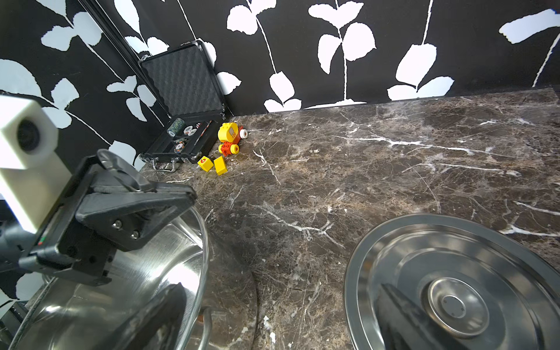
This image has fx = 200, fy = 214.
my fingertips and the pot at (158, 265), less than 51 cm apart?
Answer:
Yep
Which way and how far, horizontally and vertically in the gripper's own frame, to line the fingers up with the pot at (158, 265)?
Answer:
Left by 20.3 cm, down by 18.0 cm
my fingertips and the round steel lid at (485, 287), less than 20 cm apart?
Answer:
Nope
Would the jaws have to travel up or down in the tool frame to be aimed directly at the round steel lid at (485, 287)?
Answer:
Down
